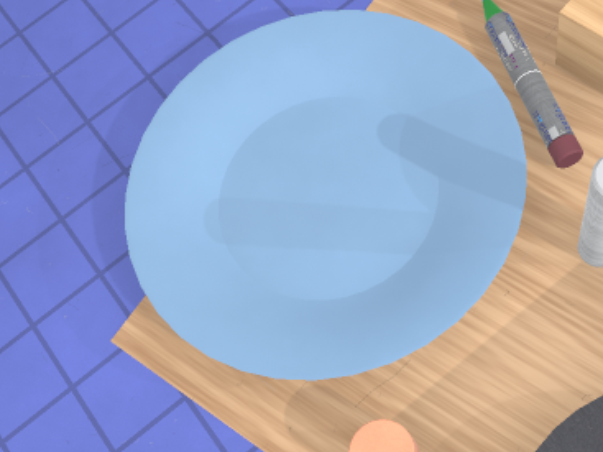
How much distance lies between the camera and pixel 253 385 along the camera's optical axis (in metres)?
0.373

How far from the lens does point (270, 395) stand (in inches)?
14.51

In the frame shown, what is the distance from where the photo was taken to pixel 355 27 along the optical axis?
16.67 inches

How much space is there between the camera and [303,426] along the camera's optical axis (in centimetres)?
35.8

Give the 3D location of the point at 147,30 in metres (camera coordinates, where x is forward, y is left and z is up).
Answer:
(0.483, 0.090, 0.115)

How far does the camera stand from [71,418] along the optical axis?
0.392 meters

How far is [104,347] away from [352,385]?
0.433ft

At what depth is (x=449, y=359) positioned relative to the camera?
0.352 meters

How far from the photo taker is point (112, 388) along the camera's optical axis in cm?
39.2

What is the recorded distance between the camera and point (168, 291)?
38.6 centimetres

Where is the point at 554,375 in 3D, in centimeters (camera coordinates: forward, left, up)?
(33.6, -11.6, -6.8)

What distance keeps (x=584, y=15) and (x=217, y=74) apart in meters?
0.194
